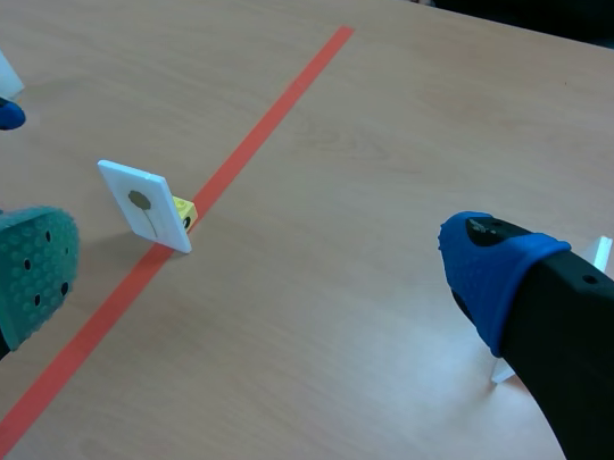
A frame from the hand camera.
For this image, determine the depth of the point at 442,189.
42.0 cm
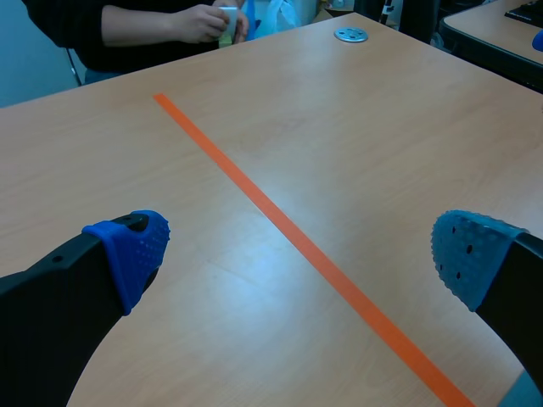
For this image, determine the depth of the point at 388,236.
37.7 cm
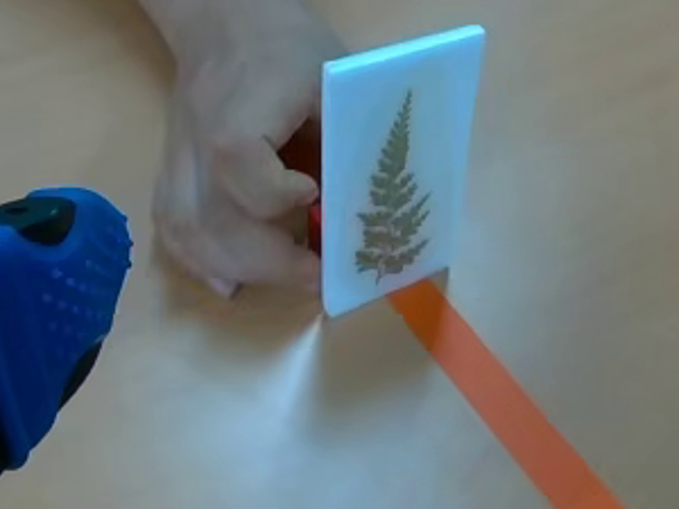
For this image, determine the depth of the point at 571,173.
37.5 cm
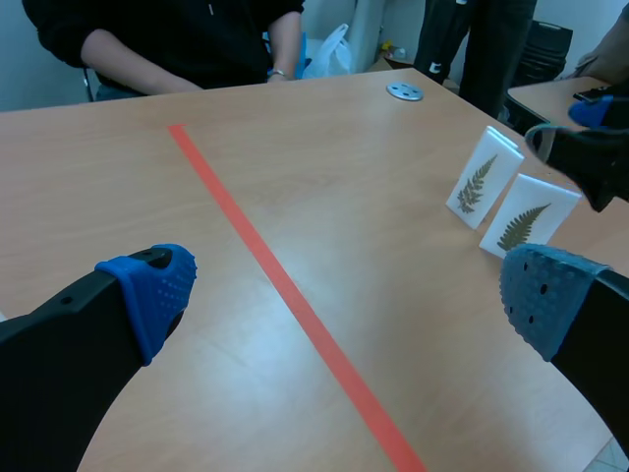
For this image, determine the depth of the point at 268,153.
51.6 cm
